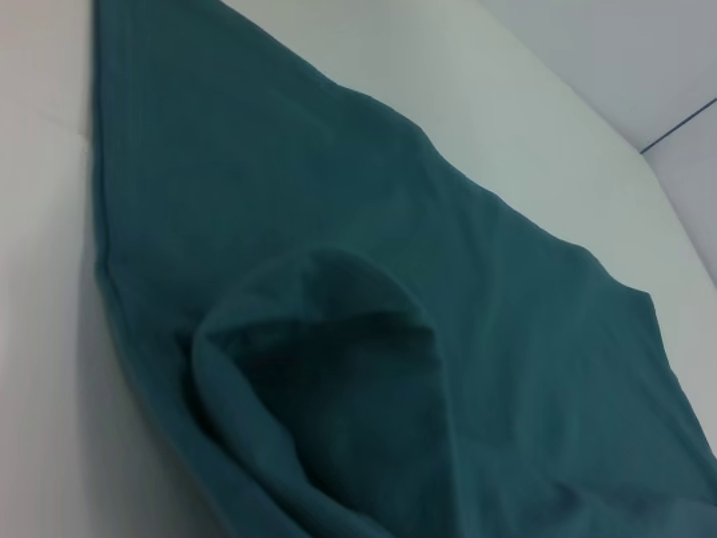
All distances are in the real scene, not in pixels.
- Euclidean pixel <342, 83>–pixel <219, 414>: 0.30 metres
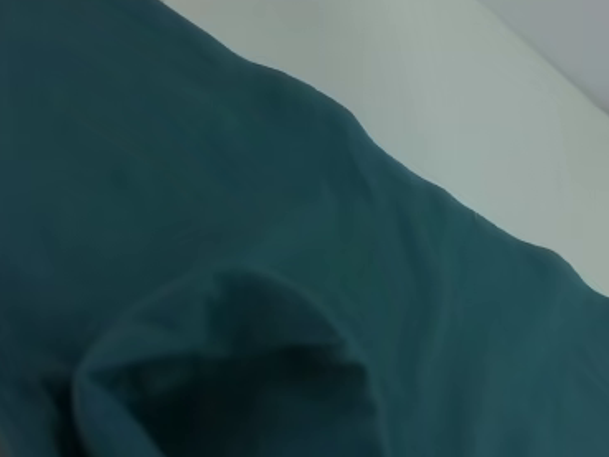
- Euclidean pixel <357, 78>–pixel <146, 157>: 0.25 metres
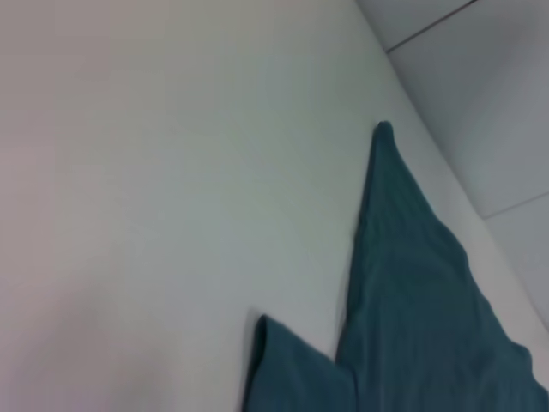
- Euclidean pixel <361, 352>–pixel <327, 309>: 0.04 metres
